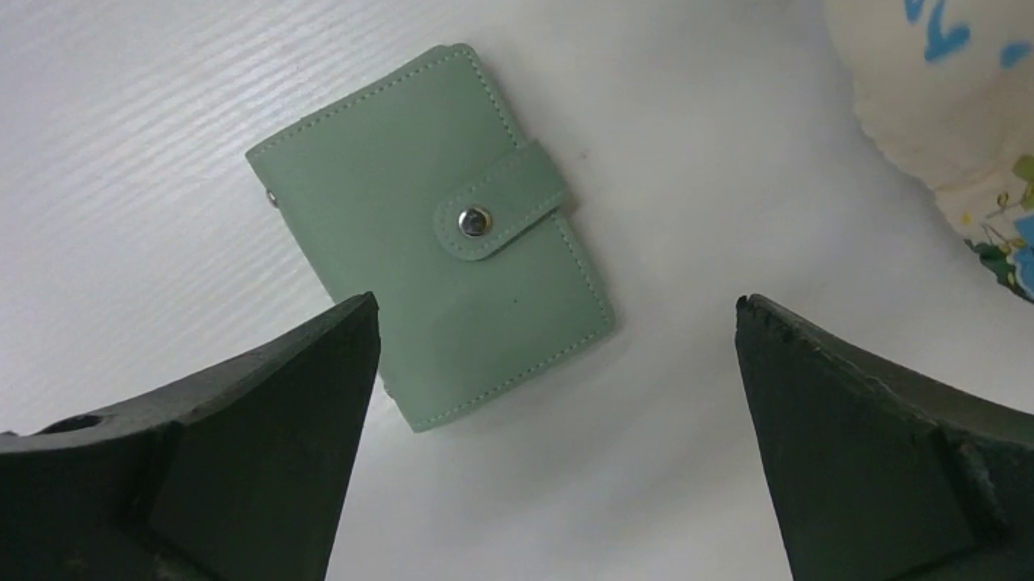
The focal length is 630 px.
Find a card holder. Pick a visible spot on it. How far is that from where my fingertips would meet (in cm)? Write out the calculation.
Where the fingertips would meet: at (554, 306), depth ≈ 15.0 cm
Card holder: at (422, 196), depth ≈ 19.5 cm
Ahead = object depth - fingertip depth = 19.5 - 15.0 = 4.5 cm
Right of the fingertips ≈ -4.2 cm
Down from the fingertips ≈ -2.9 cm
Total distance = √(ahead² + right² + down²) = √(4.5² + (-4.2)² + (-2.9)²) = 6.8 cm
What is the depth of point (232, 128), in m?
0.204
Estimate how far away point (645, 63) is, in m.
0.214
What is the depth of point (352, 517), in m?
0.212
